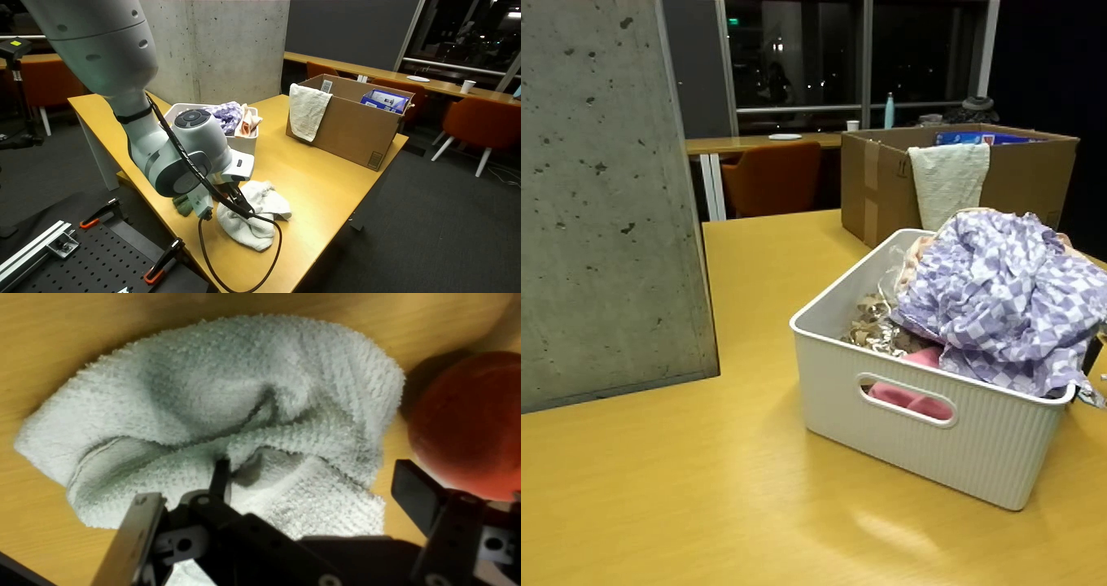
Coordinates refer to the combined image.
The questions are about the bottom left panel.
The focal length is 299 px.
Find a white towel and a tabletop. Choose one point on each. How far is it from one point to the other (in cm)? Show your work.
White towel: pixel (243, 363), depth ~ 13.6 cm
Tabletop: pixel (41, 363), depth ~ 14.6 cm
Offset in the image plane ~ 10.0 cm
Depth offset = 14.6 - 13.6 = 1.0 cm
Distance = sqrt(offset in the image plane**2 + depth offset**2) = sqrt(10.0**2 + 1.0**2) = 10.0 cm
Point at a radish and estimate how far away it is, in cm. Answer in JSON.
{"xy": [467, 425], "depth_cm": 12.9}
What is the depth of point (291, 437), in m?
0.150
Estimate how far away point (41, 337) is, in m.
0.138
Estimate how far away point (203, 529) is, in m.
0.108
